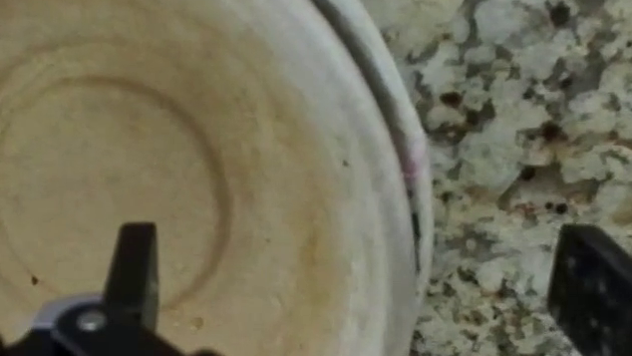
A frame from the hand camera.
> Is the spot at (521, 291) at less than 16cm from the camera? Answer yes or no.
No
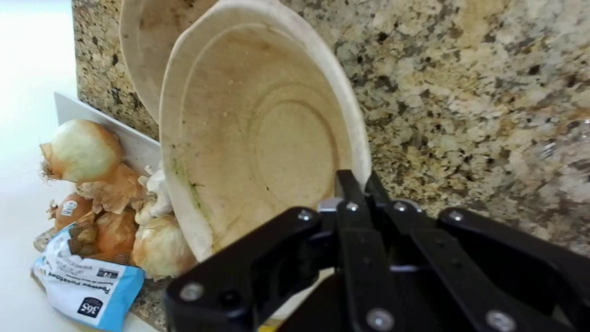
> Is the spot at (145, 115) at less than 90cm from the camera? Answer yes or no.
Yes
